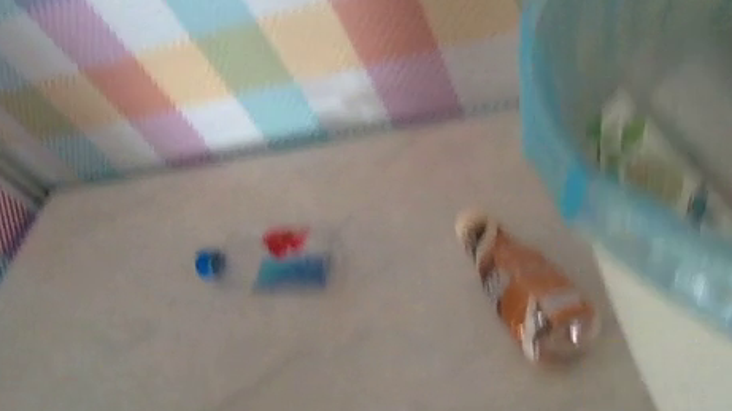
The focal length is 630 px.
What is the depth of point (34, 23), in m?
0.71
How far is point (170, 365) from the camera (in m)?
0.64
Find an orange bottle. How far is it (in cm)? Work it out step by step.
Pixel: (539, 303)
Edge pixels: (495, 304), (547, 259)
Apparent size = sqrt((547 - 495)**2 + (304 - 259)**2) = 69 px
Physical size ~ 5.3 cm
Depth = focal length * physical size / apparent size = 630 * 5.3 / 69 = 48.4 cm
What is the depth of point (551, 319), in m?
0.44
